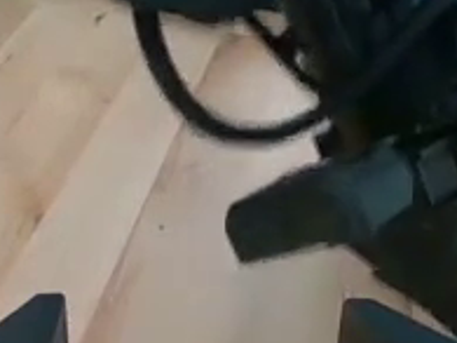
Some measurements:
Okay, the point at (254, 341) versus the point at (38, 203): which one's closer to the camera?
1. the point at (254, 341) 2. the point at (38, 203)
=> 1
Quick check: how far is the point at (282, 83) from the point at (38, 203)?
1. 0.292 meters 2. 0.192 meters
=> 2
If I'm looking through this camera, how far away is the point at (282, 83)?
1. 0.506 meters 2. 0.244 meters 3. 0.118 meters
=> 1
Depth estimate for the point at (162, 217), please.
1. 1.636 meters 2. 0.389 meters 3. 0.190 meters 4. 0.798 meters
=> 2
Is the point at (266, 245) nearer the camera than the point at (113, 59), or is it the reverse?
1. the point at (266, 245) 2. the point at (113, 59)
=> 1
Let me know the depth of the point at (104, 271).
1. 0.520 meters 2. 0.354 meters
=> 2
